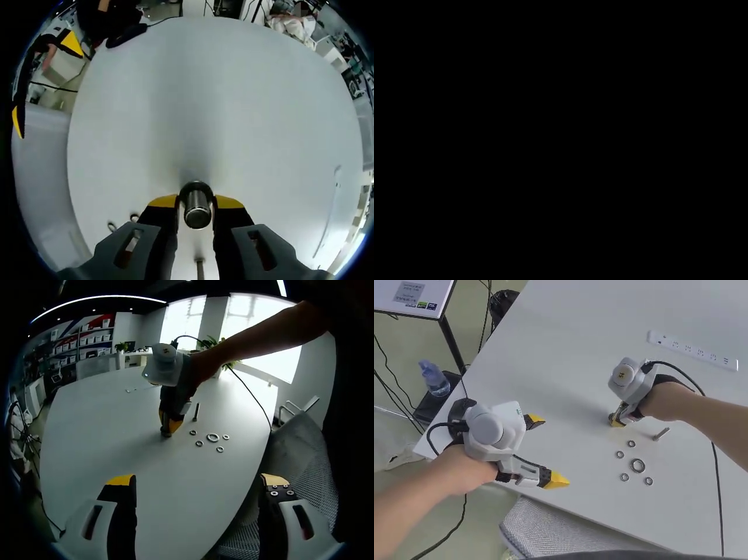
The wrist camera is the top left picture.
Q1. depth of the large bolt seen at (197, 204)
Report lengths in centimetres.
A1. I'd estimate 7.8 centimetres.

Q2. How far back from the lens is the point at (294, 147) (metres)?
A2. Roughly 0.139 metres.

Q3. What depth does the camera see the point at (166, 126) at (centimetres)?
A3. Somewhere near 14.7 centimetres.

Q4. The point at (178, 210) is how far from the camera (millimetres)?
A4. About 84 millimetres.

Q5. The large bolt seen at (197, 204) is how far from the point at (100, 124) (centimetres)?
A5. Looks like 17.5 centimetres.

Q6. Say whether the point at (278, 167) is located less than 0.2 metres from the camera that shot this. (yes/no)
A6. yes

